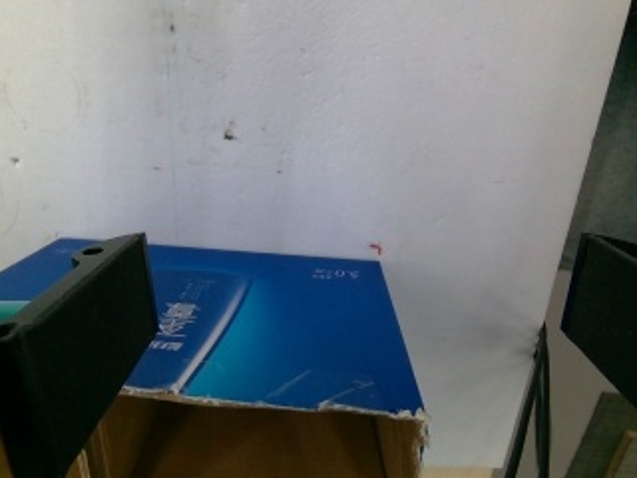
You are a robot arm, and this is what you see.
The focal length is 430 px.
the box seen at <297, 339>-the spot at <215, 437> closer to camera:
The box seen at <297, 339>
far object the spot at <590, 168> vs the spot at <335, 317>:
The spot at <590, 168>
more remote of the spot at <458, 42> and the spot at <558, 239>:
The spot at <558, 239>
the spot at <496, 253> distance from viewpoint:
33.4 centimeters
Euclidean distance the spot at <215, 437> to the box seen at <297, 339>:
12.2 centimeters
the spot at <16, 208> → the spot at <335, 317> length:
25.2 centimeters
